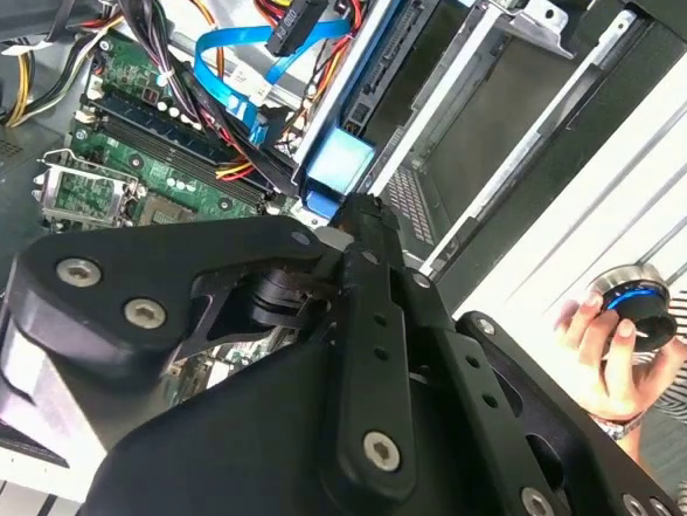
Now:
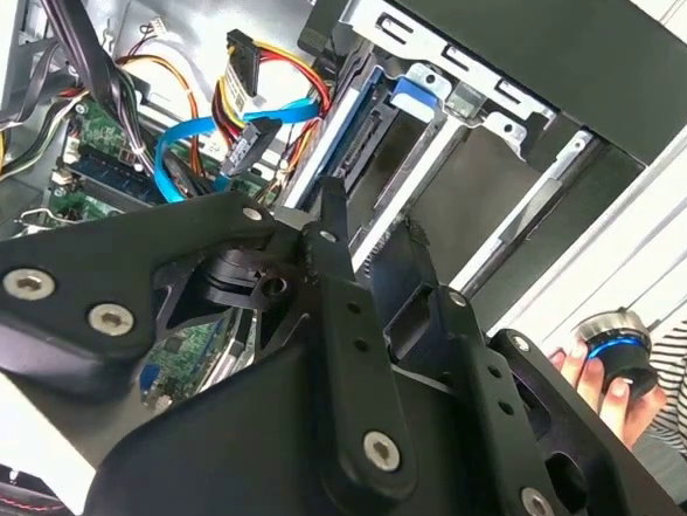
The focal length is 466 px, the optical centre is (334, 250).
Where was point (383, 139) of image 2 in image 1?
[423, 31]
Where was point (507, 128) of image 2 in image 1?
[548, 14]
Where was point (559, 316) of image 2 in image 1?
[576, 269]
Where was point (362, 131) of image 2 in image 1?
[402, 25]
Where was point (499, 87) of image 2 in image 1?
out of view
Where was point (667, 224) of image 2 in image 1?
out of view
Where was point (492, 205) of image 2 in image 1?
[522, 123]
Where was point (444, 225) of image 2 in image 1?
[470, 156]
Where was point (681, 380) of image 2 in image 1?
out of view
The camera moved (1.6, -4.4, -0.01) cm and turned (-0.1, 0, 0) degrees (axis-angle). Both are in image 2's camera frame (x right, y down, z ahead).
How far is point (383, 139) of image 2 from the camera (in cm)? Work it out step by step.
Same point in image 1: (423, 31)
Lens distortion: small
With the camera's turn undone = (423, 31) rotated by (0.1, 0, 0) degrees = (423, 30)
Shift in y = 30 - 139 = -109 px
Pixels from centre = 30 - 250 = -220 px
Depth = (focal length * move down - pixels from centre * move ahead) / shift = (466 * (-4.4) - (-220) * (-0.01)) / (-109) = (-2050.4 - 2.2) / (-109) = -2052.6 / (-109) = 18.8 cm
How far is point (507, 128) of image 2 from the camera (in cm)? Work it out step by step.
Same point in image 1: (548, 14)
Lens distortion: small
With the camera's turn undone = (548, 14) rotated by (0.1, 0, 0) degrees = (548, 13)
Shift in y = 13 - 128 = -115 px
Pixels from centre = 13 - 250 = -237 px
Depth = (focal length * move down - pixels from centre * move ahead) / shift = (466 * (-4.4) - (-237) * (-0.01)) / (-115) = (-2050.4 - 2.37) / (-115) = -2052.77 / (-115) = 17.9 cm
